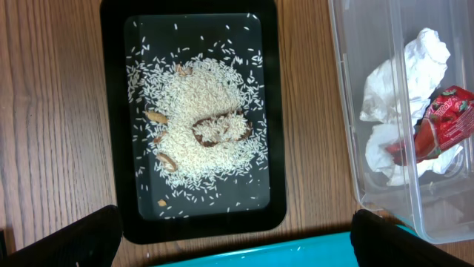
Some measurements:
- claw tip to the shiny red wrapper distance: 33.9 cm
